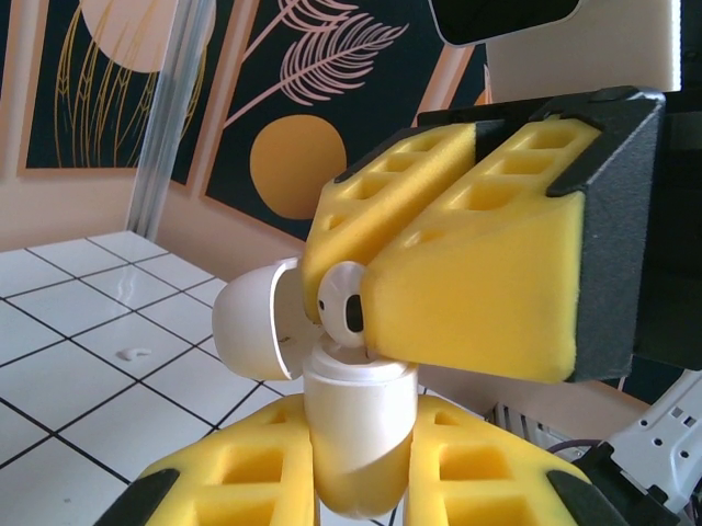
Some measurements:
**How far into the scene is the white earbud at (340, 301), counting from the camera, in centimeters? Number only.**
7.5

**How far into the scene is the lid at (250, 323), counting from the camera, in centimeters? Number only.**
7.6

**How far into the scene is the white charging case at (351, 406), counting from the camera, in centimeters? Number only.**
7.0

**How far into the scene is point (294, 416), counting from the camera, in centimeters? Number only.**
8.2

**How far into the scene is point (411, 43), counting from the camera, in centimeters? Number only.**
65.3

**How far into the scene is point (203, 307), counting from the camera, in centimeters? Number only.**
65.2

